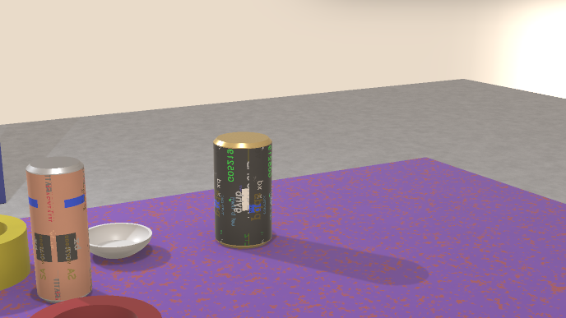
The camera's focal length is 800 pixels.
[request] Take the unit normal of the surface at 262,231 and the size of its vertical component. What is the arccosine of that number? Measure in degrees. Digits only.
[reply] 90
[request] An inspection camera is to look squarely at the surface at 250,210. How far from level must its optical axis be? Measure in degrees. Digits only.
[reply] 0
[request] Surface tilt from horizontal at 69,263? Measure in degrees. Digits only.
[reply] 90
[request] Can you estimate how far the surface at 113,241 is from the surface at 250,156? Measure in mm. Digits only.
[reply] 189
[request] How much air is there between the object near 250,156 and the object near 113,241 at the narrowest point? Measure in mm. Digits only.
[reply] 73
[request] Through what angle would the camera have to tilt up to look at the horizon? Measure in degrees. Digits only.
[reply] 15
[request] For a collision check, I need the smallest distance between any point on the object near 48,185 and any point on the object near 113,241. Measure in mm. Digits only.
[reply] 51
